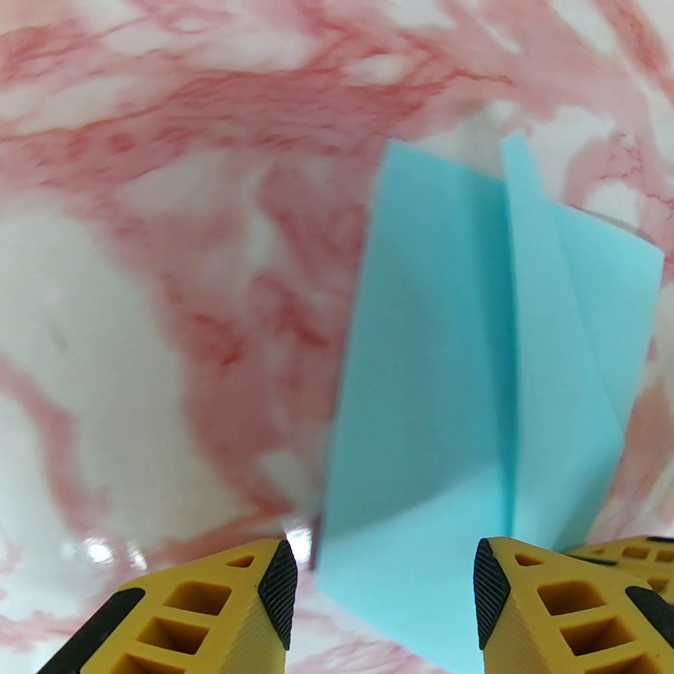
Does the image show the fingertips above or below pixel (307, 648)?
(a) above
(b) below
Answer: a
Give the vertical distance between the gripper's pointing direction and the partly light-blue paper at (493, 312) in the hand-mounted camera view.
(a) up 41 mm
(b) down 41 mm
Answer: a
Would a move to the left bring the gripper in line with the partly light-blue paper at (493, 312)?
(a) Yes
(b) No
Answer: b
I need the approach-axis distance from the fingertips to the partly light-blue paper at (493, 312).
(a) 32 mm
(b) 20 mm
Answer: a
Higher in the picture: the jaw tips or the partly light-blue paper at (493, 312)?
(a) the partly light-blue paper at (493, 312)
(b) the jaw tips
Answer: a
